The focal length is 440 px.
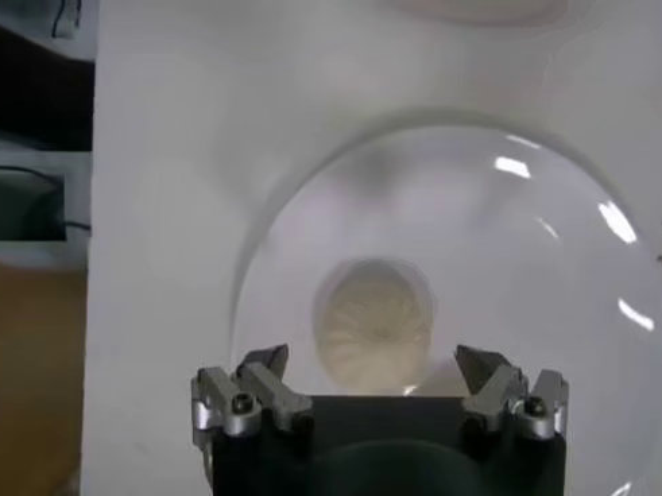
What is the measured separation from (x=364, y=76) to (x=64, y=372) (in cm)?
109.1

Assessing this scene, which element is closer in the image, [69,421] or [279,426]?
[279,426]

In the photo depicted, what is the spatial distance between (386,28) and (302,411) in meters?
0.301

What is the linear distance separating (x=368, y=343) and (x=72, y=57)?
0.897m

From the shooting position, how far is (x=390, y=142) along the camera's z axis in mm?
308

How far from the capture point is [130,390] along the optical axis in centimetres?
32.3

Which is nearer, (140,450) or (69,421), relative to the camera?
(140,450)

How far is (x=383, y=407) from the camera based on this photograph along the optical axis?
15.6 cm

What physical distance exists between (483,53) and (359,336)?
0.784 ft

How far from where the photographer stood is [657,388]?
31.8 cm

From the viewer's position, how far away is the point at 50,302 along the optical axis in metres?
1.090

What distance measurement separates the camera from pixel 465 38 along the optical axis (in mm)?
340

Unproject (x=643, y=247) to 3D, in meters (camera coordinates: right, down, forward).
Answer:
(0.237, 0.000, 0.320)

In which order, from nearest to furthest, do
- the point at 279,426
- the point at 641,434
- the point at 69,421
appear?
the point at 279,426, the point at 641,434, the point at 69,421

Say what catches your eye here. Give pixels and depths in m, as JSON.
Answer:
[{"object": "plate", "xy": [564, 258], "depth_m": 0.318}, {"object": "pleated baozi", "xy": [375, 325], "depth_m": 0.323}]

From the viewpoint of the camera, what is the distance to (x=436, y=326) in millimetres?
324

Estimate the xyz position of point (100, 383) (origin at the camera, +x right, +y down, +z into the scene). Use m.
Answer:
(-0.165, 0.097, 0.324)

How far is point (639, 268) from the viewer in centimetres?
31.4
